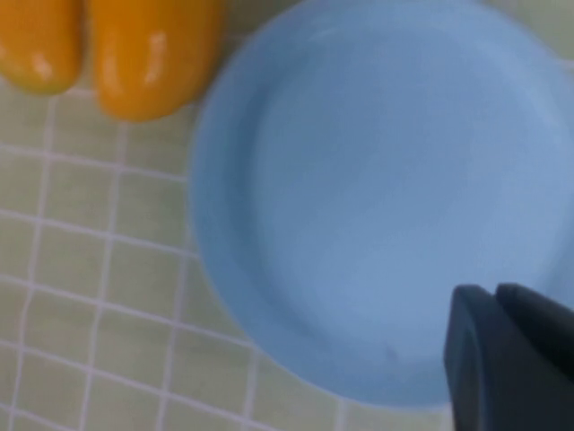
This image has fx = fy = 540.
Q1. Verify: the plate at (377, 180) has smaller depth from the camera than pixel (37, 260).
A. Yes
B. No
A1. A. Yes

